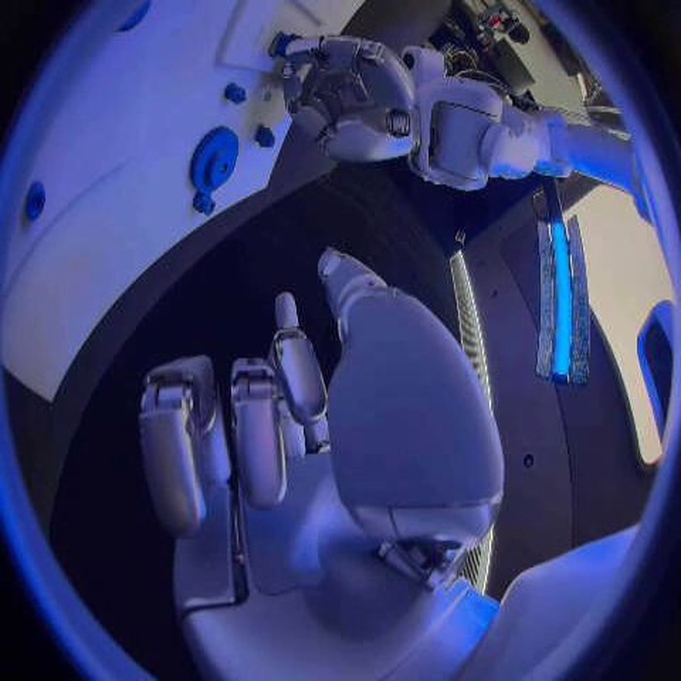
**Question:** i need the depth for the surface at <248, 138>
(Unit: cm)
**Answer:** 16.7

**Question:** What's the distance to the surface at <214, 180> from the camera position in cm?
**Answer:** 14.5

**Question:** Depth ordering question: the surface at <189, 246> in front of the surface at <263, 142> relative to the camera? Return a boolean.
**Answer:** false

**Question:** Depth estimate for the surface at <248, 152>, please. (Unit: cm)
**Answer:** 18.7

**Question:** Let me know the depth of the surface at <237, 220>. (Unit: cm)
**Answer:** 30.3

